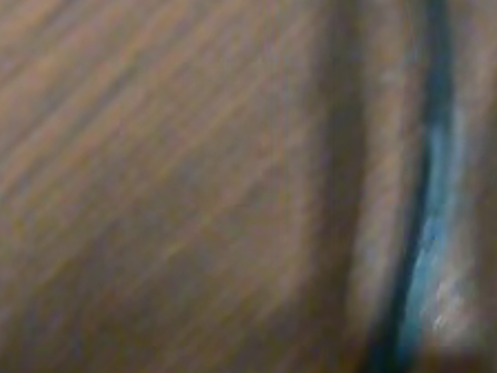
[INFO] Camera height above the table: 11 centimetres
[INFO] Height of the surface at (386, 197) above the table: 0 centimetres
